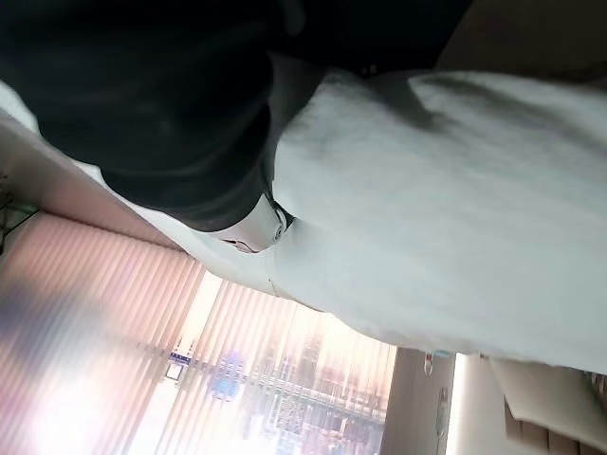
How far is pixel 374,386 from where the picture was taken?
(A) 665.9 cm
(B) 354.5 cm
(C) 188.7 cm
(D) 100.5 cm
C

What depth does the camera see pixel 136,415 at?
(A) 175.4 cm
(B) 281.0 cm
A

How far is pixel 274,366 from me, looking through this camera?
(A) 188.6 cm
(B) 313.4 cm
A

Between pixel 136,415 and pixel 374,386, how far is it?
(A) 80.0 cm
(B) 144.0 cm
B

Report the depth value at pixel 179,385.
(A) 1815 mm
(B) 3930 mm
A

